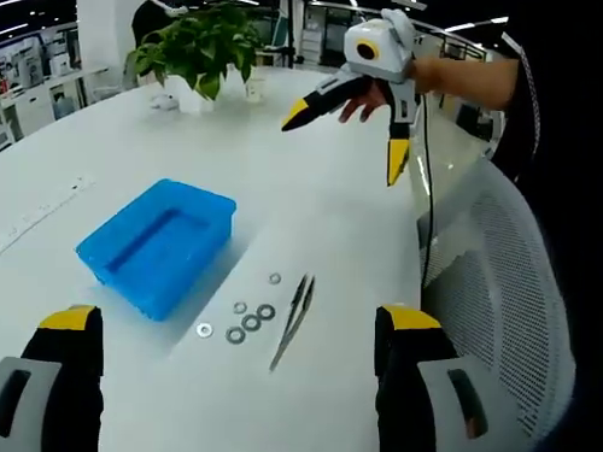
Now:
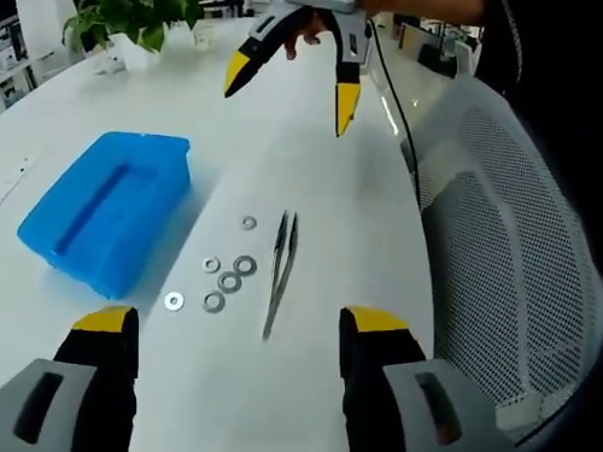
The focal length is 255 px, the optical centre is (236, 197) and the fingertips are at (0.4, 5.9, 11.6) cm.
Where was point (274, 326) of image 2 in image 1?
[280, 362]
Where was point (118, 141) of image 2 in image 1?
[173, 189]
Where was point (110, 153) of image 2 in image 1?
[164, 198]
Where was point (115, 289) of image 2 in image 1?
[158, 313]
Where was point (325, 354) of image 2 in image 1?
[316, 391]
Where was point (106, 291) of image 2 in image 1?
[150, 313]
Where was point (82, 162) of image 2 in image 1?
[140, 201]
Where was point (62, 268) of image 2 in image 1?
[111, 285]
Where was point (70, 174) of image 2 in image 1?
[128, 209]
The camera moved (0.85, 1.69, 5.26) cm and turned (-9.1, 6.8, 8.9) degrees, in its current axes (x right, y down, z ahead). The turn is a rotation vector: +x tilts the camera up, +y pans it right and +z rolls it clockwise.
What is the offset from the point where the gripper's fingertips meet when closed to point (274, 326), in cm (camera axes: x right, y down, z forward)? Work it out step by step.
Same point in image 1: (280, 362)
Lens distortion: too large to triangulate
Depth by eye ≈ 17.2 cm
Right of the camera ≈ 2.8 cm
Down from the camera ≈ 9.6 cm
Offset = (right, down, depth) - fingertips = (2.8, 9.6, 17.2) - (0.4, 5.9, 11.6) = (2.4, 3.7, 5.6) cm
If I closed now, would that point be between the fingertips? no
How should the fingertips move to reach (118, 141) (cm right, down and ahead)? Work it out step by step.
Same point in image 1: (173, 189)
Lens distortion: too large to triangulate
Depth by eye ≈ 27.5 cm
Right of the camera ≈ -13.9 cm
Down from the camera ≈ -6.6 cm
Offset = (right, down, depth) - fingertips = (-13.9, -6.6, 27.5) - (0.4, 5.9, 11.6) = (-14.3, -12.5, 15.9) cm
If I closed now, would that point be between the fingertips? no
